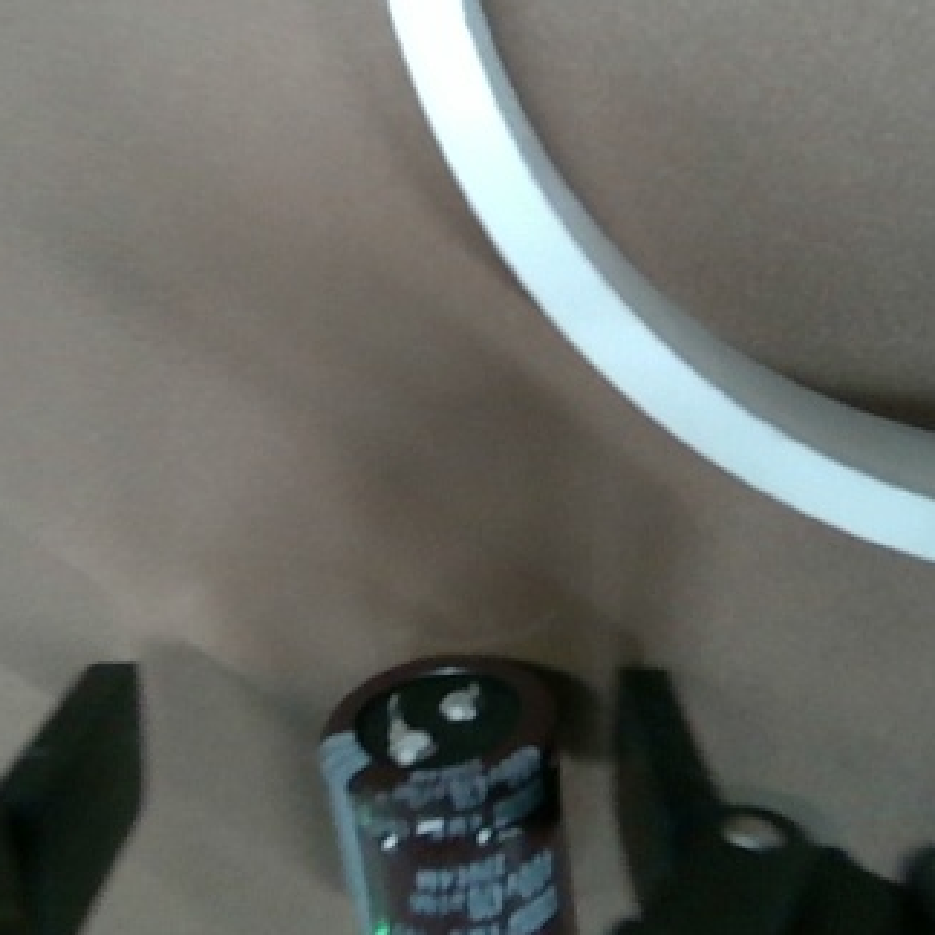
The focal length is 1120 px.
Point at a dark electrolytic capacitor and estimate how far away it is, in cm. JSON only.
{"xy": [454, 838], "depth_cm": 13.4}
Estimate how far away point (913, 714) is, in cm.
15.0
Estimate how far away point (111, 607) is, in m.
0.16
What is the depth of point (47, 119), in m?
0.14
